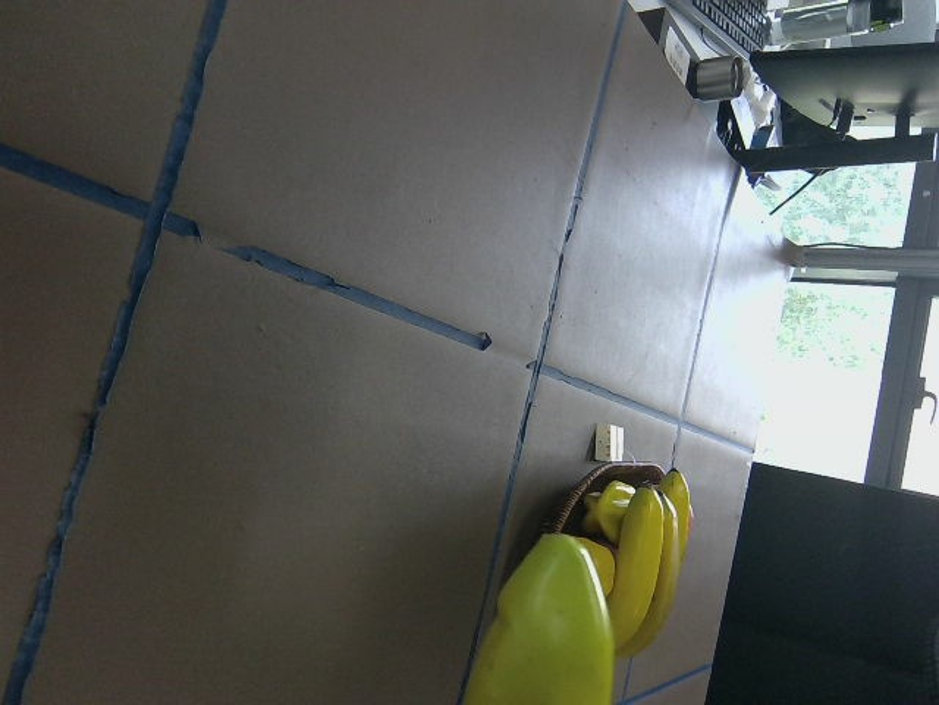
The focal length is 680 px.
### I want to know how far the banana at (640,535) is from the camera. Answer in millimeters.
676 millimeters

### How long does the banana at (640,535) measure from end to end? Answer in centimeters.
15.5 centimeters

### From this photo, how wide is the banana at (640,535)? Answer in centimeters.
4.1 centimeters

